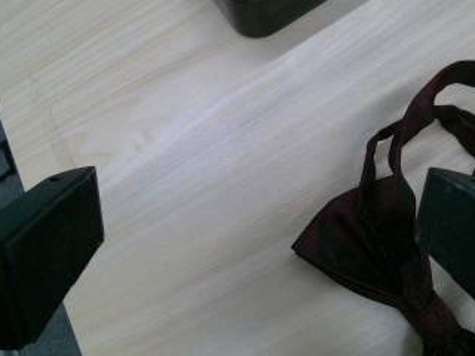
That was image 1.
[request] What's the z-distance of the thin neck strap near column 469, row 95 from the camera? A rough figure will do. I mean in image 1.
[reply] 16 cm
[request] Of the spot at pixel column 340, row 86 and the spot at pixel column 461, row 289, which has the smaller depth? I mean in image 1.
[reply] the spot at pixel column 461, row 289
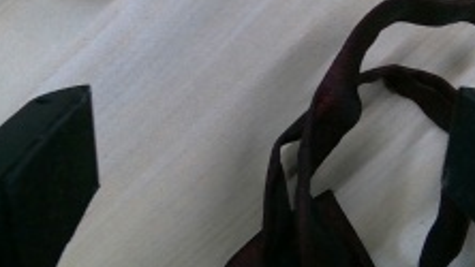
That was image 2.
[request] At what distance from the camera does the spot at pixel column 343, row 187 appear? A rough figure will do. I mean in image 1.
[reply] 16 cm
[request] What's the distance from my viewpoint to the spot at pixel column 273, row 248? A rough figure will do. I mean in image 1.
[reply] 16 cm
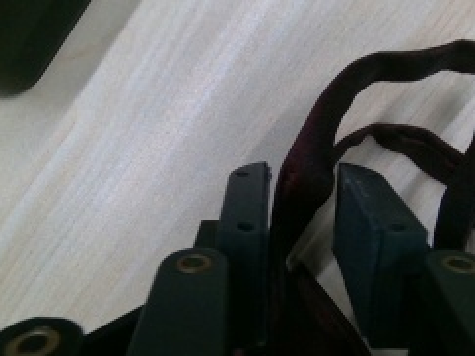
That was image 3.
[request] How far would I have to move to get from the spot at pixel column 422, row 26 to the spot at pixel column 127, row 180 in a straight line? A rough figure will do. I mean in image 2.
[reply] 10 cm
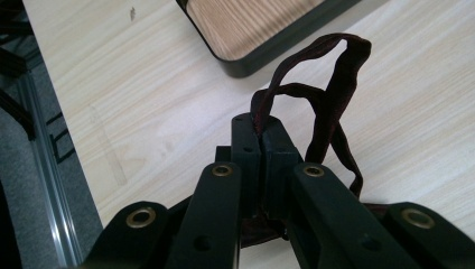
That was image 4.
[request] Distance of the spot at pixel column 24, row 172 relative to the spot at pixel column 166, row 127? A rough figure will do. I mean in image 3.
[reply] 5 cm
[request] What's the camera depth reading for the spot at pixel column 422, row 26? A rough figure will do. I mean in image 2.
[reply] 13 cm
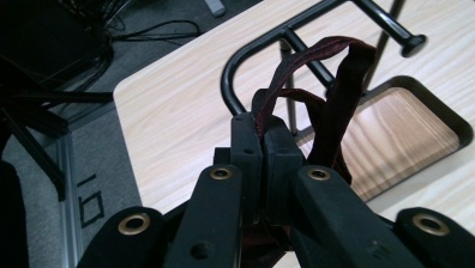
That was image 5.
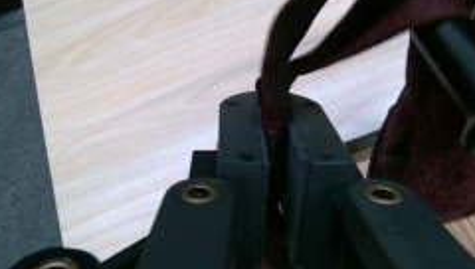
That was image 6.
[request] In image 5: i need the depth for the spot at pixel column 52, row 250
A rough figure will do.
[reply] 105 cm
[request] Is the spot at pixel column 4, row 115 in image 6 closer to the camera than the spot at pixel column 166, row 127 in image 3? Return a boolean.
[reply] false
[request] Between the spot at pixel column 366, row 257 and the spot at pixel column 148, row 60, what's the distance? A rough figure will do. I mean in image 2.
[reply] 9 cm
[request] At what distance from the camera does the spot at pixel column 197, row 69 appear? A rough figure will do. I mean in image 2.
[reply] 14 cm
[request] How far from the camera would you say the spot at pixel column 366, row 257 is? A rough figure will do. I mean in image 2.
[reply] 13 cm
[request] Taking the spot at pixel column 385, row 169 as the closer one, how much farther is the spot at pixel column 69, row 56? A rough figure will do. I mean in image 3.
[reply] 4 cm
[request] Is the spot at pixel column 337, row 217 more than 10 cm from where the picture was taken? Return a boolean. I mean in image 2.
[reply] true
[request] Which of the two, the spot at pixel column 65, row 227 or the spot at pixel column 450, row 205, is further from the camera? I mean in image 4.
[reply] the spot at pixel column 65, row 227
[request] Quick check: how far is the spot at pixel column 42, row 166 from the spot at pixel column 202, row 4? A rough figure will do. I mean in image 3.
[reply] 7 cm
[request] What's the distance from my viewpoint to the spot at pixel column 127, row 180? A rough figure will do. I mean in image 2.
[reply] 14 cm
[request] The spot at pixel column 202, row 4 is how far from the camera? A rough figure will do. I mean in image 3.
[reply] 13 cm
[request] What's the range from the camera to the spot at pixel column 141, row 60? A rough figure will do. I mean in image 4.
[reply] 23 cm
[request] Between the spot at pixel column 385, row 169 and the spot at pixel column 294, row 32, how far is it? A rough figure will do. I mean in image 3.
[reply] 5 cm
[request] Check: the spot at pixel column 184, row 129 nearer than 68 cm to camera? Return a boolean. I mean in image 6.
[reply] true
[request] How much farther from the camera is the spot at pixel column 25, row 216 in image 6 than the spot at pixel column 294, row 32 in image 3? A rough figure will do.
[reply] 83 cm
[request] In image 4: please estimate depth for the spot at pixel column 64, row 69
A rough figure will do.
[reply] 25 cm
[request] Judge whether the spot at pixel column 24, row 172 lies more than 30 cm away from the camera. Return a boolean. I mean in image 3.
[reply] false
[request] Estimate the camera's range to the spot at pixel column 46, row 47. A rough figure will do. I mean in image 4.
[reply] 27 cm
